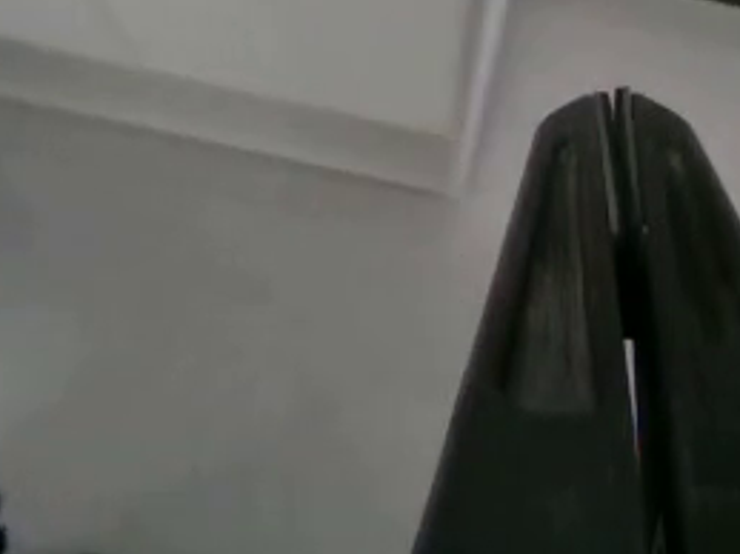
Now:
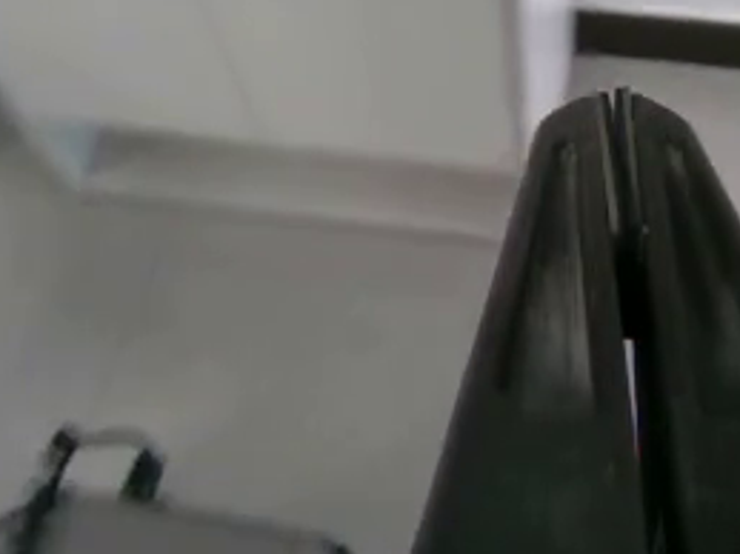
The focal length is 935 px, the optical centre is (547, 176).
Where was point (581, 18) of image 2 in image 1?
out of view
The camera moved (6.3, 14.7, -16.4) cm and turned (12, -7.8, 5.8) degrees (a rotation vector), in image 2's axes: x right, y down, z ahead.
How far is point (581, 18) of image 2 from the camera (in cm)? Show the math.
Match in image 1: out of view, so can't triangulate
Depth by eye ≈ 131.3 cm
